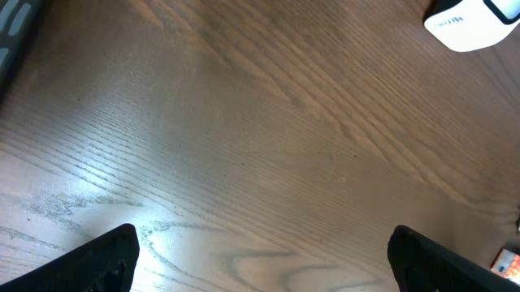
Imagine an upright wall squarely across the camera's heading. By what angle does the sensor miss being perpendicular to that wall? 22°
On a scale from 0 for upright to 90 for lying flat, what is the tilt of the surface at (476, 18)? 20°
